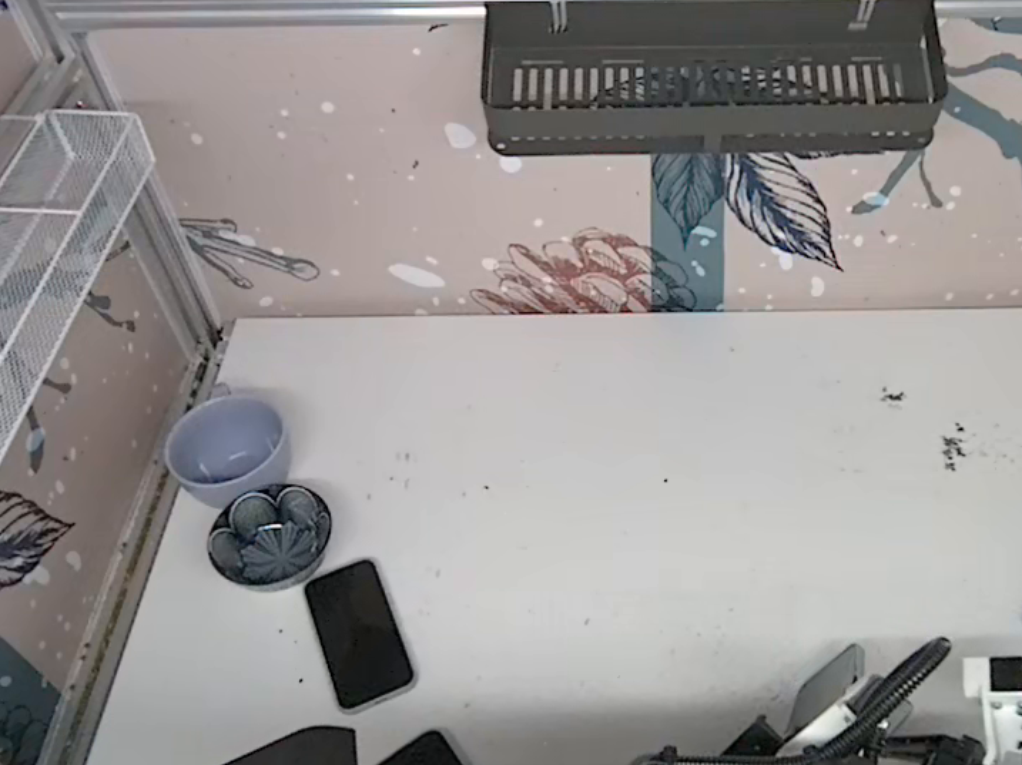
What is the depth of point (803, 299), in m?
1.279
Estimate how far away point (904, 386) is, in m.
1.194
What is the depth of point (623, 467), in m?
1.113
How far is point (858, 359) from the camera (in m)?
1.225
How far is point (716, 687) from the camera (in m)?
0.946
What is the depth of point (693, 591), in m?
1.010
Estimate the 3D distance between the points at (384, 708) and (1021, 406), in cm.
75.2
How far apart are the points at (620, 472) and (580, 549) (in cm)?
11.1
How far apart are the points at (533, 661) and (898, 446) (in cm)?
46.4
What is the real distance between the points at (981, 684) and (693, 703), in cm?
26.1
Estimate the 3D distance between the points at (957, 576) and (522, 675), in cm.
43.0
